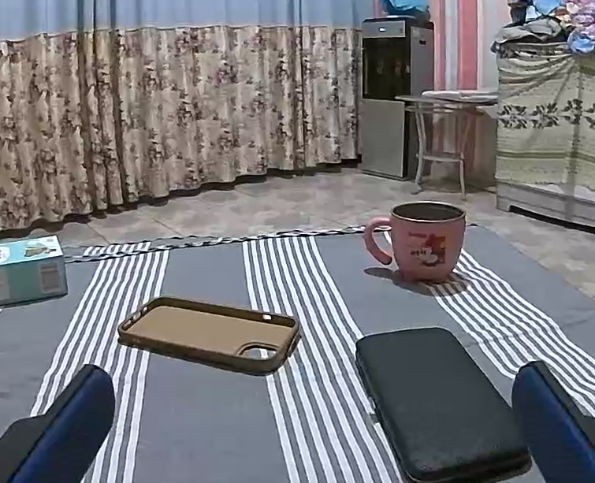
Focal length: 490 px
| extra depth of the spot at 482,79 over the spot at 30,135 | 66 centimetres |
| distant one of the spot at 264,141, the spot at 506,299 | the spot at 264,141 |
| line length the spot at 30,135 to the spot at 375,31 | 215 centimetres |
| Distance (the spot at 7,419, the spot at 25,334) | 13 centimetres |
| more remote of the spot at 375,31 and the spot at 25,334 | the spot at 375,31 |
